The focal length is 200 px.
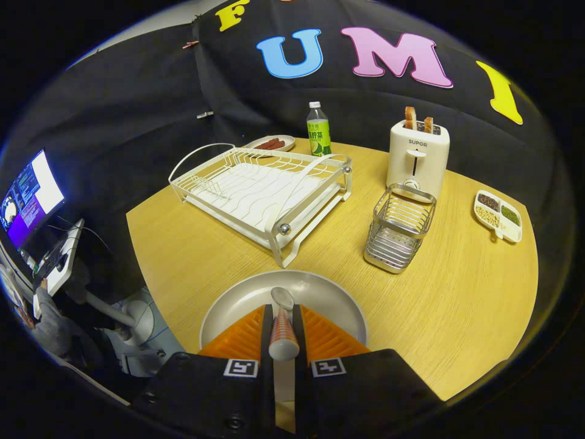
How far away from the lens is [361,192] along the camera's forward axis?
1.402 ft

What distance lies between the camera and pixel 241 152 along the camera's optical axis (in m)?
0.567

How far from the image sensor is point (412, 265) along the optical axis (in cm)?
25.2

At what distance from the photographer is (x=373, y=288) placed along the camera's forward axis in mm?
237

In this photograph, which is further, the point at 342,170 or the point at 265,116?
the point at 265,116

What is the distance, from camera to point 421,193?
24.2 cm

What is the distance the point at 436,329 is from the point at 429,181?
0.978ft

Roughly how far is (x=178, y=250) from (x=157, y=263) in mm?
59

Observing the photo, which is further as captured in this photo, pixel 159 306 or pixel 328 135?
pixel 328 135

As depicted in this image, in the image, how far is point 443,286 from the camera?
8.22 inches

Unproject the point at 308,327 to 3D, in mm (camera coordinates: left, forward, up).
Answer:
(-10, 105, -75)

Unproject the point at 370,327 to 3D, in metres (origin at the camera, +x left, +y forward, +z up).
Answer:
(-0.094, 0.191, -0.144)

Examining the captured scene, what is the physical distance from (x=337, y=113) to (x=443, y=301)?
0.748 meters

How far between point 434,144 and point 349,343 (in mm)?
366

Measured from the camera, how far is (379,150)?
65.9 cm

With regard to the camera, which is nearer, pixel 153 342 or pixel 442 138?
pixel 442 138

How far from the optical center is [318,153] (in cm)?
53.1

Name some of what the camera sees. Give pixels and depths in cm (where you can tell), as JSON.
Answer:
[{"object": "wood-grain table", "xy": [468, 305]}, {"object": "white wire rack", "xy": [261, 189]}, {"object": "steel slatted basket", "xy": [400, 228], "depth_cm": 20.3}, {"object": "plate", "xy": [334, 293]}, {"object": "spoon", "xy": [282, 322]}]
